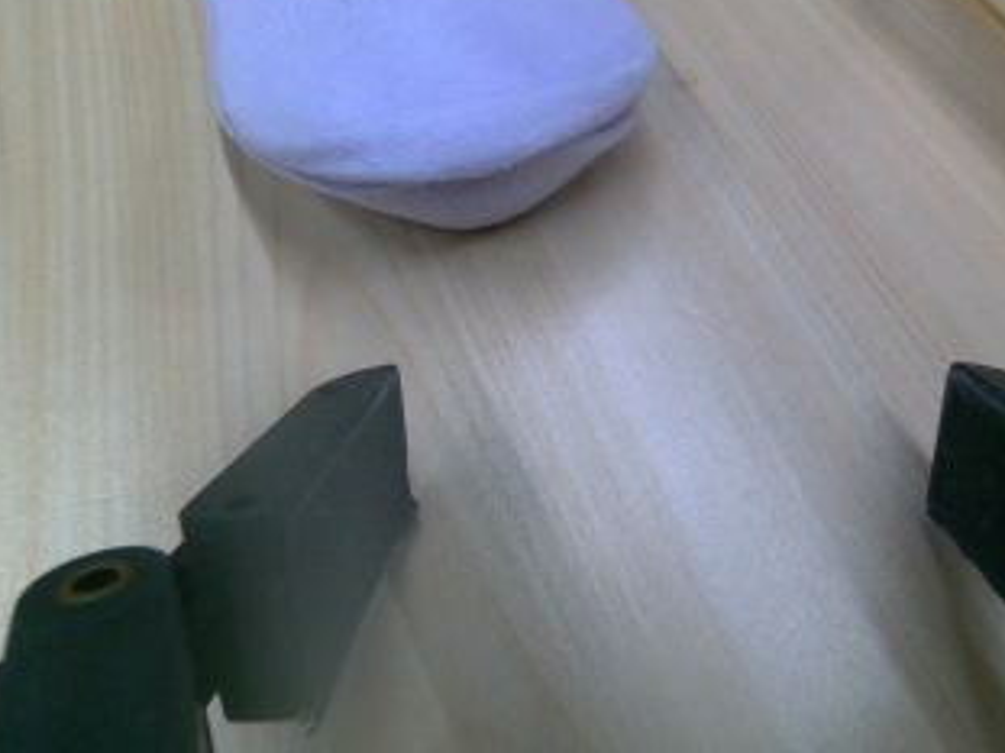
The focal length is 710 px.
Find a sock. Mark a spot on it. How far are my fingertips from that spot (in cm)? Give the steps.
Where the fingertips would meet: pixel (661, 405), depth ≈ 11.2 cm
Sock: pixel (428, 95), depth ≈ 12.4 cm
Ahead = object depth - fingertip depth = 12.4 - 11.2 = 1.2 cm
Right of the fingertips ≈ -4.0 cm
Down from the fingertips ≈ -5.4 cm
Straight-line distance = √(ahead² + right² + down²) = √(1.2² + (-4.0)² + (-5.4)²) = 6.8 cm
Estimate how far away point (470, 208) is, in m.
0.123
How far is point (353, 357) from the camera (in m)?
0.118
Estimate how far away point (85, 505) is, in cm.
10.6
